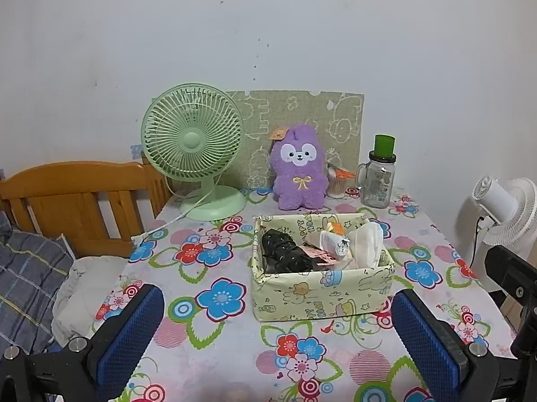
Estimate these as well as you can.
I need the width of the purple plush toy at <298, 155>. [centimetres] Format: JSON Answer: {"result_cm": 12.8}
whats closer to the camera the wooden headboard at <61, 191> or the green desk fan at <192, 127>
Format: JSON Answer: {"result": "green desk fan"}
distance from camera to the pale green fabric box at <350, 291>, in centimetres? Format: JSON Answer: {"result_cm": 35.7}
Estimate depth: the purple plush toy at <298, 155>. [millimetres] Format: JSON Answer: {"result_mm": 679}
